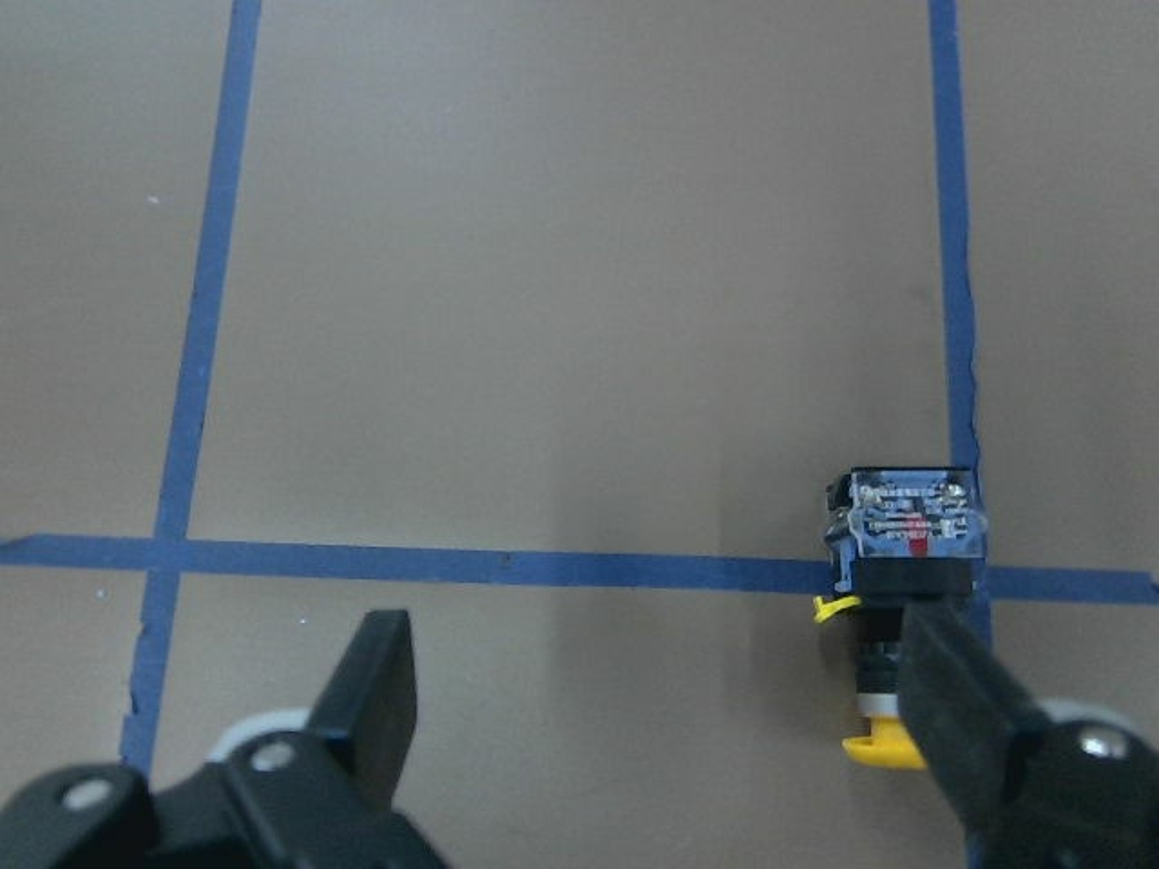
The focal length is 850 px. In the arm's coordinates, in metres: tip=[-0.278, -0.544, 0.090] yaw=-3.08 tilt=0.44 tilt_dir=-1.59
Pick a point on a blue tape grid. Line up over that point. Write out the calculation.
Blue tape grid: at (167, 556)
Going straight down, the gripper lands at: (628, 636)
Gap right in the picture ≈ -0.138 m
Gap up in the picture ≈ 0.024 m
Picture right, in the arm's axes = (cos(yaw), sin(yaw)) = (cos(-3.08), sin(-3.08)) = (-0.998, -0.062)
Picture up, in the arm's axes = (-sin(yaw), cos(yaw)) = (0.062, -0.998)
Move = gap right · picture right + gap up · picture up = -0.138 · (-0.998, -0.062) + 0.024 · (0.062, -0.998) = (0.139, -0.015) m
Goal = tip + move = (-0.278, -0.544) + (0.139, -0.015) = (-0.139, -0.559) m
Length of the move = √(0.139² + (-0.015)²) = 0.140 m
Lined up before the move (within 0.02 m)? 0.140 ≥ 0.02, so no
